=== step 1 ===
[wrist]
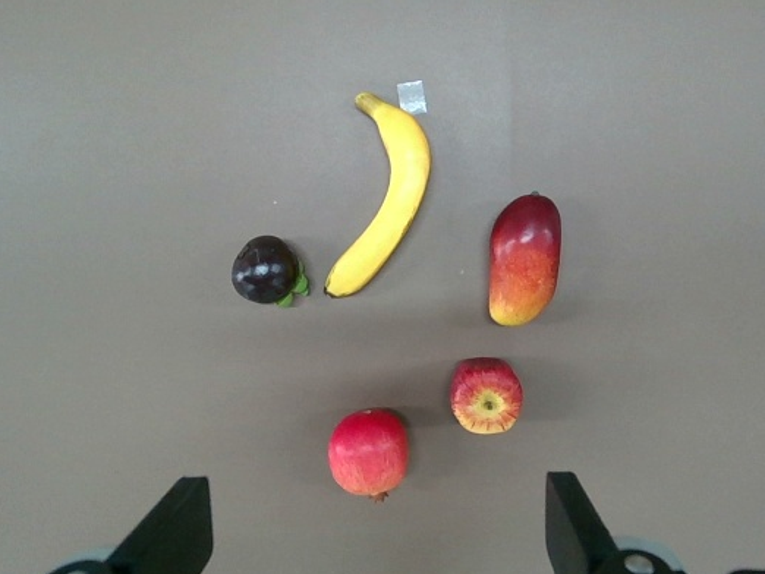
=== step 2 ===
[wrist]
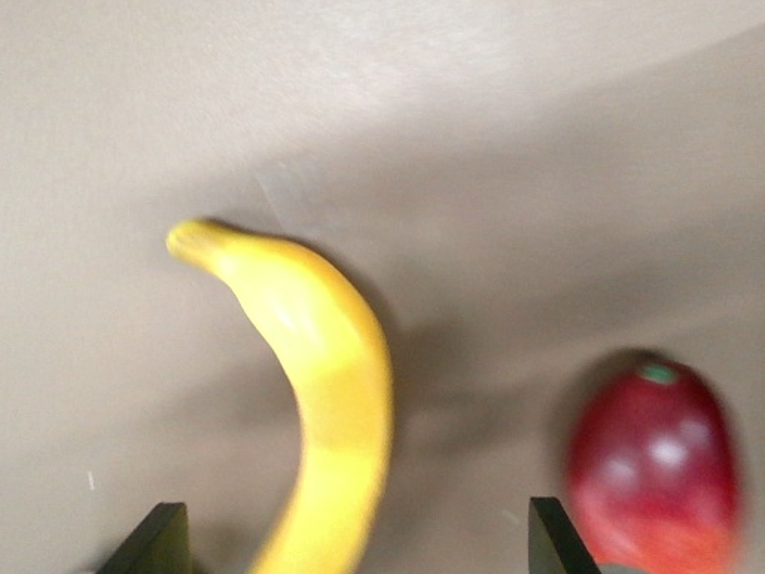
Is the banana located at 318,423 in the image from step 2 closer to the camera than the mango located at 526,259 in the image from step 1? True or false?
True

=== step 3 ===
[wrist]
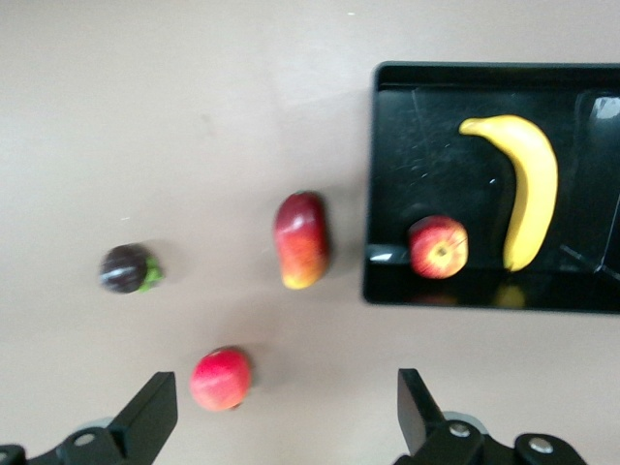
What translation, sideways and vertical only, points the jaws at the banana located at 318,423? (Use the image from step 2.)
Left: 2.0 cm / up: 1.0 cm

